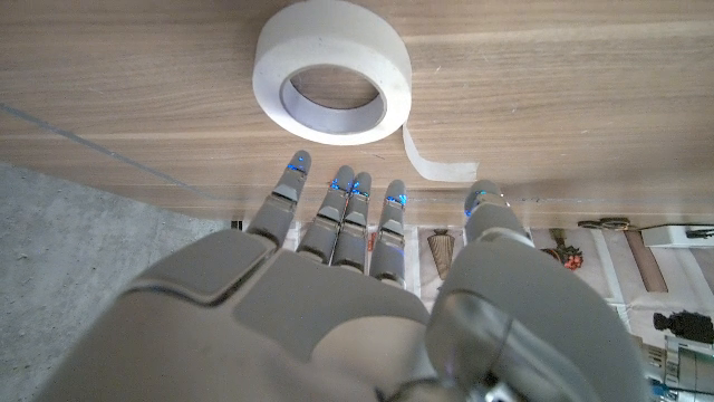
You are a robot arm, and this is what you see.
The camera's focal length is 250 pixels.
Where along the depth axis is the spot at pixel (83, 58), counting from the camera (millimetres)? The depth is 186 millimetres.
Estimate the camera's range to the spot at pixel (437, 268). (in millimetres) Close to 712 millimetres.
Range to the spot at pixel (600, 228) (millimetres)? 637 millimetres, roughly.
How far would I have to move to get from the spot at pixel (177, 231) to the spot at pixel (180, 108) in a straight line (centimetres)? roughly 62.3 centimetres
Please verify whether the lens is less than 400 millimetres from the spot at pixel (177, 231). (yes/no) no
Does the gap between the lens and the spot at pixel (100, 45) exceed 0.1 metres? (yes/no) yes
